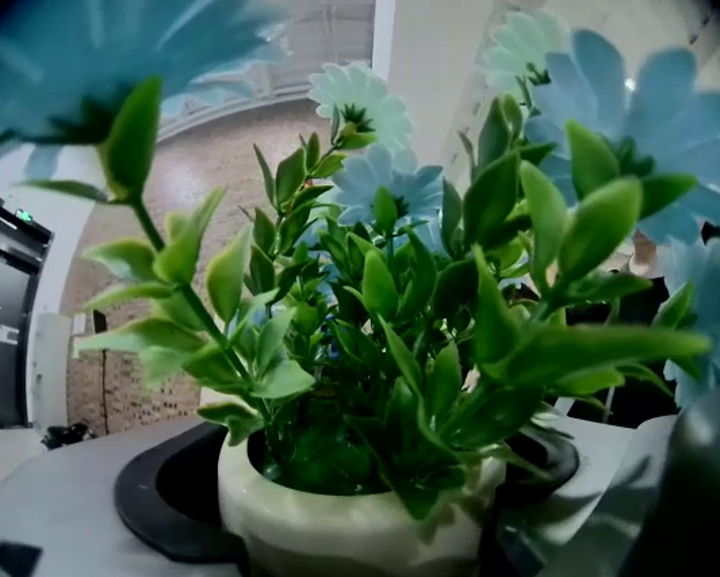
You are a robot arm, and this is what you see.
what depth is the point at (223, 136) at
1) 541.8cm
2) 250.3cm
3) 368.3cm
2
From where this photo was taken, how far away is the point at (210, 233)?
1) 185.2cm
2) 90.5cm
1
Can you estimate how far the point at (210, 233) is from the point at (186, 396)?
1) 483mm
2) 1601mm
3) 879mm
2
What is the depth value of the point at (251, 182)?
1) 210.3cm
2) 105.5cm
1
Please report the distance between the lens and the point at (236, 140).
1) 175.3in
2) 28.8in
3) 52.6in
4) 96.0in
4
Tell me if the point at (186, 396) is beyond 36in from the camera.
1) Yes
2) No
1
